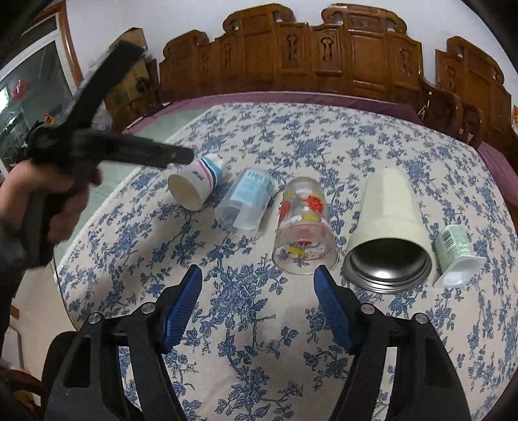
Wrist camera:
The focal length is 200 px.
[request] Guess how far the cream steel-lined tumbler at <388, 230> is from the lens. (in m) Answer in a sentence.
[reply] Relative to the camera, the cream steel-lined tumbler at <388, 230> sits at a depth of 0.134 m.
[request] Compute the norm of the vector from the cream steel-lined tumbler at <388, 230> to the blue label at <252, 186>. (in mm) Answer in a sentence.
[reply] The 3D distance between the cream steel-lined tumbler at <388, 230> and the blue label at <252, 186> comes to 165 mm.
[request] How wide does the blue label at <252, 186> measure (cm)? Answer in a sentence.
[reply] Side to side, the width of the blue label at <252, 186> is about 4.4 cm.
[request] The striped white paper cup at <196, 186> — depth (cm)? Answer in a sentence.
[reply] The striped white paper cup at <196, 186> is at a depth of 27.5 cm.
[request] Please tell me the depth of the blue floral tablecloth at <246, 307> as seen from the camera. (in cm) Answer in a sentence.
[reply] The camera is separated from the blue floral tablecloth at <246, 307> by 20.0 cm.
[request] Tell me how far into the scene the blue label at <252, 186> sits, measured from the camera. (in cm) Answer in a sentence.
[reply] Looking through the camera, the blue label at <252, 186> is about 24.7 cm away.
